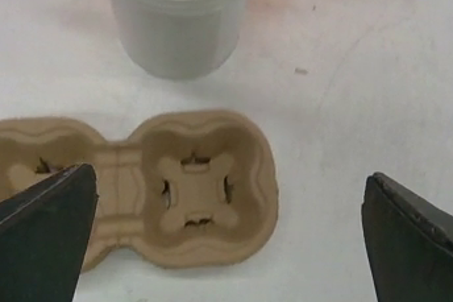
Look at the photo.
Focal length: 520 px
> What is the forward (approach-axis) distance from the jaw tips to the brown pulp cup carrier at <187, 186>, in meters? Number only.
0.127
> Need to know: does aligning with the brown pulp cup carrier at <187, 186> require a leftward move of the jaws? Answer yes or no.
yes
